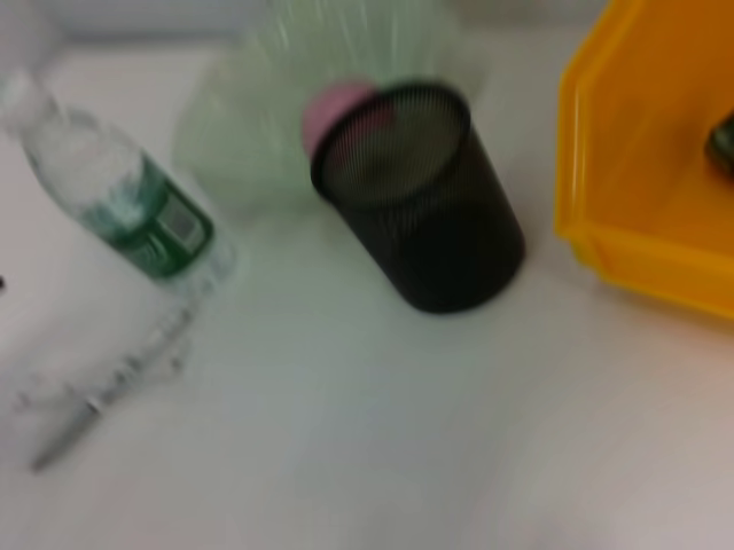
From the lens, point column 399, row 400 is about 36.6 cm away.
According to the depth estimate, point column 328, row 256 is 45.2 cm from the camera.
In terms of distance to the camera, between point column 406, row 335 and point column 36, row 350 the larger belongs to point column 36, row 350.
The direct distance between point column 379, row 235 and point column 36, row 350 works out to 33.0 cm.
